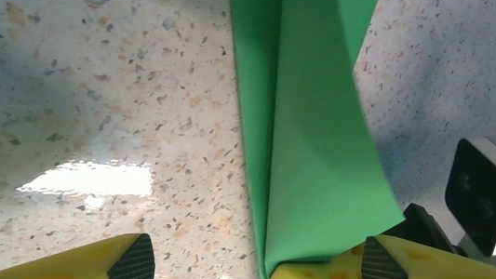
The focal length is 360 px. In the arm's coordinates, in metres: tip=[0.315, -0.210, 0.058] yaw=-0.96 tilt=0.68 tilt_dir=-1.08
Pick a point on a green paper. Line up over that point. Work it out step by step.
Green paper: at (311, 156)
Where the gripper would land: (171, 162)
Error right in the picture ≈ 0.038 m
Error up in the picture ≈ 0.002 m
Picture right, in the arm's axes = (cos(yaw), sin(yaw)) = (cos(-0.96), sin(-0.96)) = (0.574, -0.819)
Picture up, in the arm's axes = (-sin(yaw), cos(yaw)) = (0.819, 0.574)
Move = error right × picture right + error up × picture up = 0.038 × (0.574, -0.819) + 0.002 × (0.819, 0.574) = (0.023, -0.030) m
New position = tip + move = (0.315, -0.210) + (0.023, -0.030) = (0.338, -0.240) m
Distance to move = √(0.023² + (-0.030)²) = 0.038 m
Lined up to begin with (within 0.02 m)? 0.038 ≥ 0.02, so no
